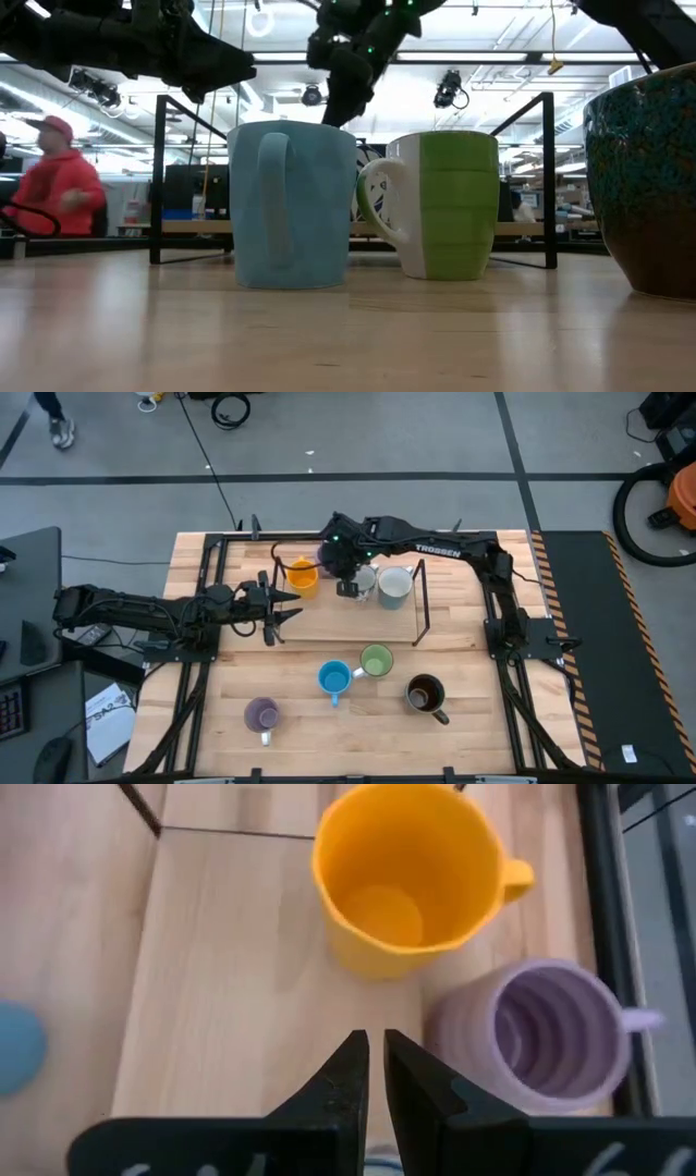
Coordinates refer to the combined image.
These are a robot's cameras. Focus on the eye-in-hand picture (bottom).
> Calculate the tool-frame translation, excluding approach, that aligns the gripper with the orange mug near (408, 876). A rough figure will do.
Right: 29 mm, then up: 40 mm.
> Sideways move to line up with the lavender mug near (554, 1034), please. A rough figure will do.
Right: 128 mm.
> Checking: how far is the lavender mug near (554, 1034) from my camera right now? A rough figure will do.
232 mm.
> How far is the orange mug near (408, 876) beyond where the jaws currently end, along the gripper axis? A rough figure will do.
139 mm.
